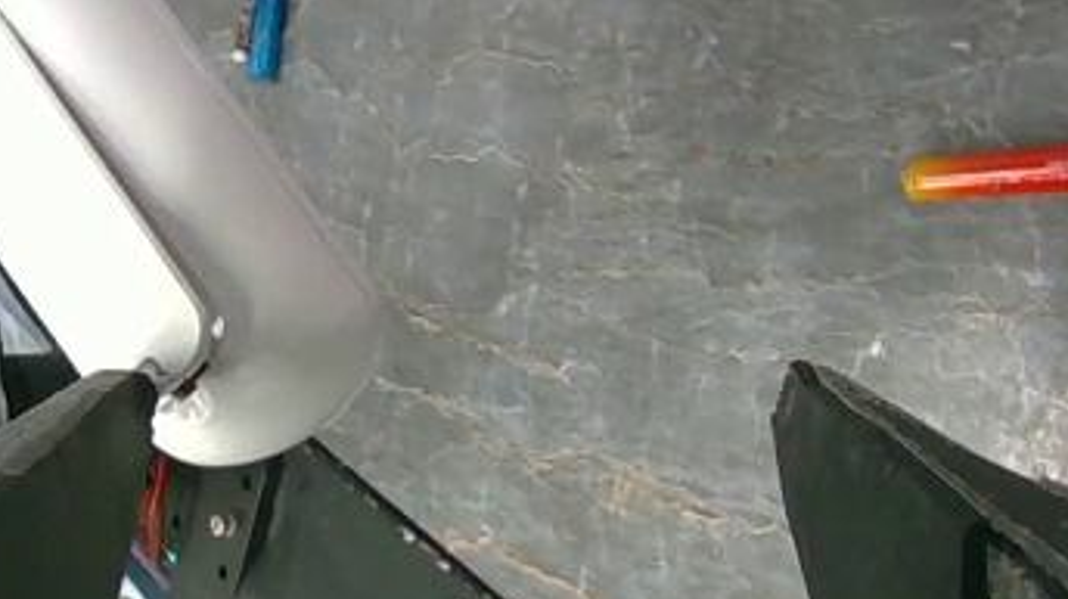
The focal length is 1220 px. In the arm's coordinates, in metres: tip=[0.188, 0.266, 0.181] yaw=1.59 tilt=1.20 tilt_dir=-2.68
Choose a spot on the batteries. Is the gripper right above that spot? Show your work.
Batteries: pixel (1007, 172)
Going straight down, the gripper lands at: (1033, 389)
Offset right in the picture ~ 0.001 m
Offset up in the picture ~ 0.046 m
Picture right, in the arm's axes = (cos(yaw), sin(yaw)) = (cos(1.59), sin(1.59)) = (-0.019, 1.000)
Picture up, in the arm's axes = (-sin(yaw), cos(yaw)) = (-1.000, -0.019)
Move = offset right * picture right + offset up * picture up = 0.001 * (-0.019, 1.000) + 0.046 * (-1.000, -0.019) = (-0.046, 0.000) m
New position = tip + move = (0.188, 0.266) + (-0.046, 0.000) = (0.142, 0.266) m
Distance to move = sqrt((-0.046)**2 + 0.000**2) = 0.046 m
Lined up (within 0.02 m)? 0.046 >= 0.02, so no
